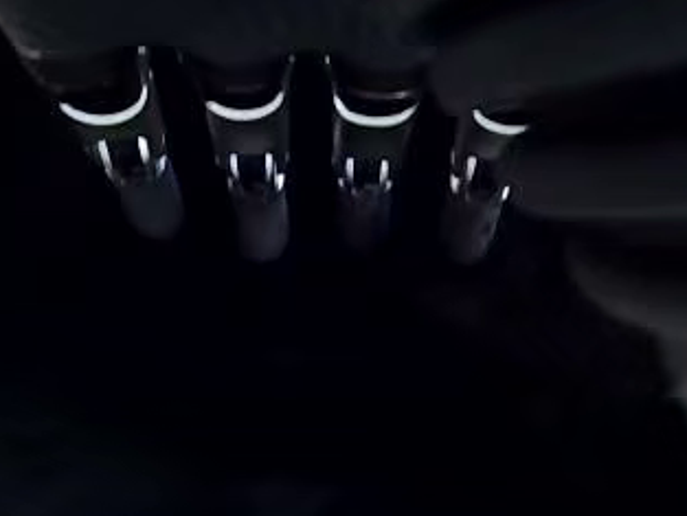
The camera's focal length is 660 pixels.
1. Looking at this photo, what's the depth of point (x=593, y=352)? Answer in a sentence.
The depth at point (x=593, y=352) is 5.7 inches.
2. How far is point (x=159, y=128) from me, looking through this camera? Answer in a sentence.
Looking through the camera, point (x=159, y=128) is about 4.9 inches away.
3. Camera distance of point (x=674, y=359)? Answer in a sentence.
From the lens, point (x=674, y=359) is about 2.4 inches away.
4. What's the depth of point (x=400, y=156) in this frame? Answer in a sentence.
The depth at point (x=400, y=156) is 5.6 inches.
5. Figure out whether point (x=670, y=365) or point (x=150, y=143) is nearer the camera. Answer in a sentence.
Between point (x=670, y=365) and point (x=150, y=143), the nearer to the camera turns out to be point (x=670, y=365).
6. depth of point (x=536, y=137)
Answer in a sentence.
Point (x=536, y=137) is at a depth of 2.5 inches.
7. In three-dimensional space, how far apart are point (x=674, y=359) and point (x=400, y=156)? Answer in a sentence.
The segment joining point (x=674, y=359) and point (x=400, y=156) has a length of 3.5 inches.
